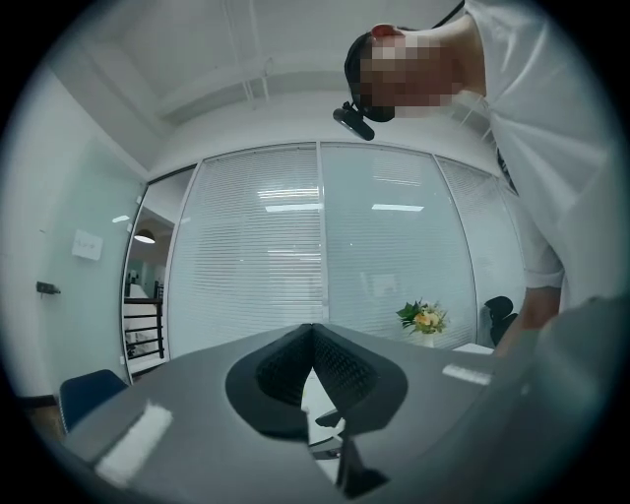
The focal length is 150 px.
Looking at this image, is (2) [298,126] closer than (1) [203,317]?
No

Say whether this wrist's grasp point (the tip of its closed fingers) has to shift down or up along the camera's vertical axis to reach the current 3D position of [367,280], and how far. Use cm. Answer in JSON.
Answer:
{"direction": "down", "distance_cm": 10.6}

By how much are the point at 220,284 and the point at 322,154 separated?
1178 millimetres

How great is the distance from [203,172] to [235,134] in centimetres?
52.4

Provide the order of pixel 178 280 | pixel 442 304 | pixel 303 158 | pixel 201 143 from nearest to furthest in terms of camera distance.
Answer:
pixel 442 304 < pixel 178 280 < pixel 303 158 < pixel 201 143

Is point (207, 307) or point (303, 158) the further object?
point (303, 158)

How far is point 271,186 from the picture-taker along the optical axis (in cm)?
98.3

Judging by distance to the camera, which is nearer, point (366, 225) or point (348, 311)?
point (348, 311)

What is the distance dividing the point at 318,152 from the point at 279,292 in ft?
3.510

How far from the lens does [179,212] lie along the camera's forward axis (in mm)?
938

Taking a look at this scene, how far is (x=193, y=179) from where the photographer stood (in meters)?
1.023

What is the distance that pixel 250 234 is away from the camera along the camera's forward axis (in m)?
0.888

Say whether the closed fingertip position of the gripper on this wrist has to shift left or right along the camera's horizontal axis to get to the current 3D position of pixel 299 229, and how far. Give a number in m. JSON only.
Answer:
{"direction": "left", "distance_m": 0.106}

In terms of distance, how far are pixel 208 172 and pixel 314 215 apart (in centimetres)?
106.7

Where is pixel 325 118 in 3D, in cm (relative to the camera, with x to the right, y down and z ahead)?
(9.0, -130.1, 116.8)

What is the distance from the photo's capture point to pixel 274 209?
0.931m

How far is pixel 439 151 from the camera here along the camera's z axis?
1.045m

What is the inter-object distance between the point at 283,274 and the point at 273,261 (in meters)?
0.097

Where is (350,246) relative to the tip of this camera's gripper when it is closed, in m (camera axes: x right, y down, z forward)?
(0.192, -0.080, 0.729)

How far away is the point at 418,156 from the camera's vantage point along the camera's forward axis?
3.365ft

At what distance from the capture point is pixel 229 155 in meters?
1.084

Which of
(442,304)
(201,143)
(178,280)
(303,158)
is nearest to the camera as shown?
(442,304)

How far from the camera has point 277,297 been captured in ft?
2.571

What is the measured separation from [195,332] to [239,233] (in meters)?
0.709

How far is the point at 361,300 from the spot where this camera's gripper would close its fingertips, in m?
0.723

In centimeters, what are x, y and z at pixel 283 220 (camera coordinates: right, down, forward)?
(-20.0, -18.9, 90.5)

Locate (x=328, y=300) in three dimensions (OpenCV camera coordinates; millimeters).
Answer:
(65, 264, 764)
